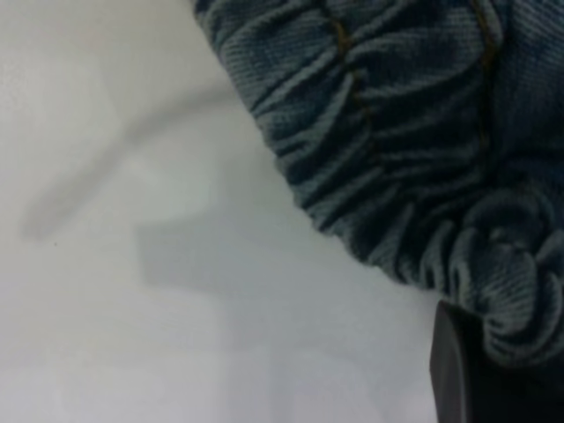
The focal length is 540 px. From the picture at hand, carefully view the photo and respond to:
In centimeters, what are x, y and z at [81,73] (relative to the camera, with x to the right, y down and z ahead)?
(-5.6, -3.9, 14.8)

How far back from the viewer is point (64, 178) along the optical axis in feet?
0.507

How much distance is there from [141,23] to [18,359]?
107 mm

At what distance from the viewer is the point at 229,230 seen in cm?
15.9

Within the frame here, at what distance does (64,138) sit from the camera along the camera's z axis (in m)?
0.152

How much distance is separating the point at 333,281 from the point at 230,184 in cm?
4.4

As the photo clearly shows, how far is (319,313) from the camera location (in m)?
0.168

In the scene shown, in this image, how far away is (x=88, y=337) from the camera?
16.7cm

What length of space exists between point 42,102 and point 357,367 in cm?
12.2

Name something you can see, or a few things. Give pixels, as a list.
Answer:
- bunched elastic (388, 150)

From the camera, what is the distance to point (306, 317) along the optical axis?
6.59 inches

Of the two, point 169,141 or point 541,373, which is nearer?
point 541,373

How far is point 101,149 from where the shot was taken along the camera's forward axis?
153 millimetres

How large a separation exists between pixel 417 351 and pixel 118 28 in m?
0.130

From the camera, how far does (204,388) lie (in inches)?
6.71

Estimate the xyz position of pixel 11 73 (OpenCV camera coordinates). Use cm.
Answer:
(-7.3, -3.8, 14.4)

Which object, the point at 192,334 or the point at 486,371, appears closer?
the point at 486,371
